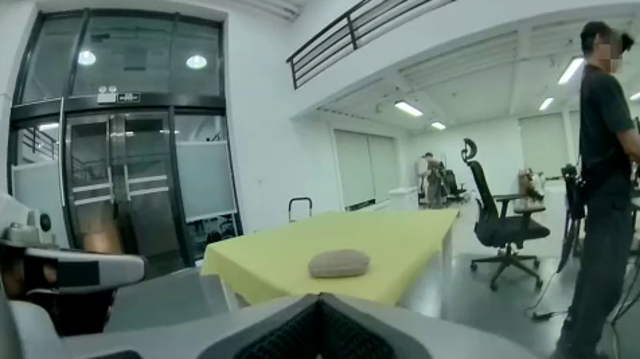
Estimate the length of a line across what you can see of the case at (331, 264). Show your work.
Actual size ~ 16.5 cm
Opposite edges: (308, 264), (370, 264)
Size in pixels = 370 - 308 = 62 px
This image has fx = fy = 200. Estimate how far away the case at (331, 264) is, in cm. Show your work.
Distance = focal length * actual size / size in pixels = 200 * 16.5 / 62 = 53.2 cm
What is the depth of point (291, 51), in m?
3.91
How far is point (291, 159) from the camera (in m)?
3.89
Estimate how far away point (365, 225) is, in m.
1.05
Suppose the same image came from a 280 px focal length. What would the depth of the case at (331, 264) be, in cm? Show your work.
Distance = focal length * actual size / size in pixels = 280 * 16.5 / 62 = 74.5 cm
